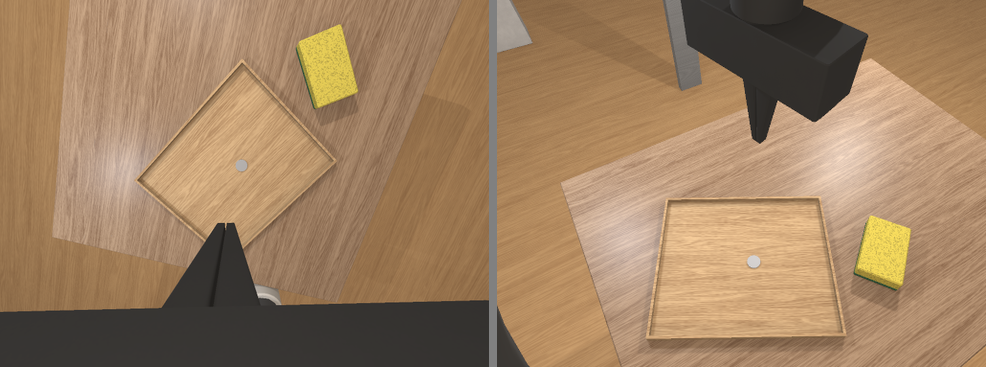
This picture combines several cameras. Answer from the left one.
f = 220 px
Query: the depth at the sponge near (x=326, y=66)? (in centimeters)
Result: 35.6 cm
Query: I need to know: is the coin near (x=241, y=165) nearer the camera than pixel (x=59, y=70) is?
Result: yes
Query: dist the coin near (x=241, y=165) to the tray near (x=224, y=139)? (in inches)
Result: 2.2 in
